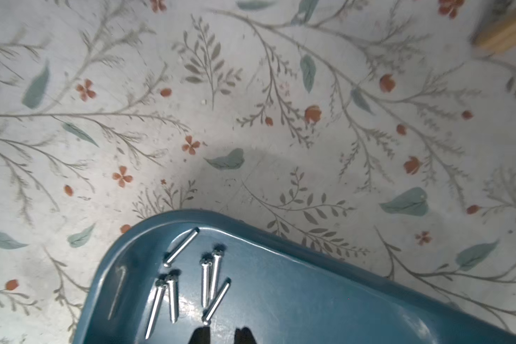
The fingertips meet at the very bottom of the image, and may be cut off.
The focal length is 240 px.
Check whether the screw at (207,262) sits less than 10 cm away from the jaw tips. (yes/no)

yes

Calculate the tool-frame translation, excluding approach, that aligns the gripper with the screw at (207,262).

1.4 cm left; 2.3 cm down

